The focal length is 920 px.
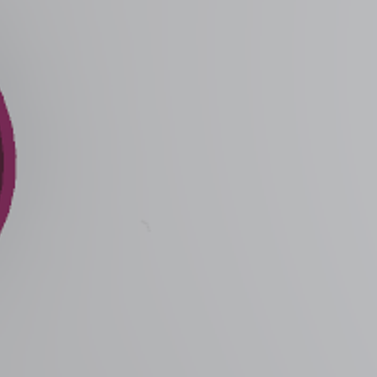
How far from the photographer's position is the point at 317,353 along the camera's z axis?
255 mm

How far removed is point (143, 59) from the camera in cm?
23.0

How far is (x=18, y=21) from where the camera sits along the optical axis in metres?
0.22

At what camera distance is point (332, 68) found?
0.771 ft

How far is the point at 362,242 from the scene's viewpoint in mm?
248
